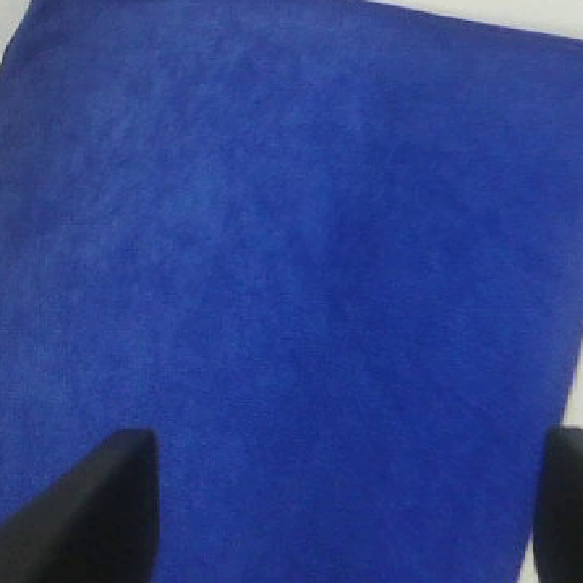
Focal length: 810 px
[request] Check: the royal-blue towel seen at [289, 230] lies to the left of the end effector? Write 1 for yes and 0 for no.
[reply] 1
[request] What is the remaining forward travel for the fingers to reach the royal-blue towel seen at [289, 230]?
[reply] 0.266 m
